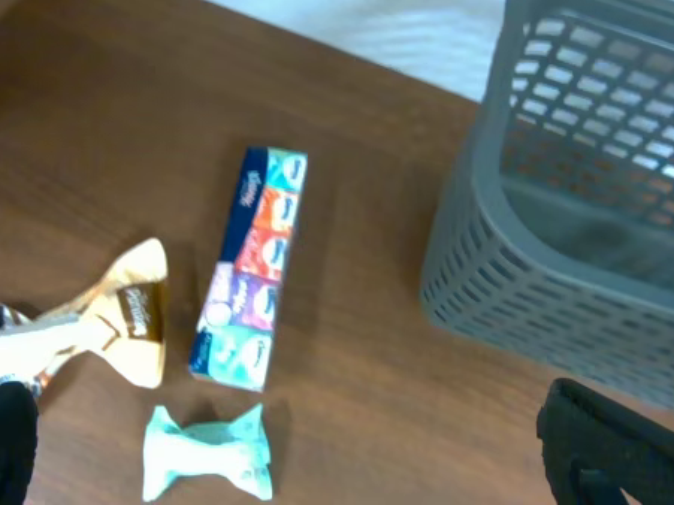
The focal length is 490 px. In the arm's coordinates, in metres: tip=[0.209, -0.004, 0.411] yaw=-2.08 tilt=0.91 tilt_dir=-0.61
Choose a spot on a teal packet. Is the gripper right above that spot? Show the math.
Teal packet: pixel (223, 450)
Where the gripper would land: (254, 456)
Offset right in the picture ~ -0.028 m
Offset up in the picture ~ 0.004 m
Picture right, in the arm's axes = (cos(yaw), sin(yaw)) = (cos(-2.08), sin(-2.08)) = (-0.487, -0.873)
Picture up, in the arm's axes = (-sin(yaw), cos(yaw)) = (0.873, -0.487)
Move = offset right * picture right + offset up * picture up = -0.028 * (-0.487, -0.873) + 0.004 * (0.873, -0.487) = (0.017, 0.022) m
New position = tip + move = (0.209, -0.004) + (0.017, 0.022) = (0.226, 0.018) m
Length of the move = sqrt(0.017**2 + 0.022**2) = 0.028 m
Lined up (within 0.02 m)? 0.028 >= 0.02, so no
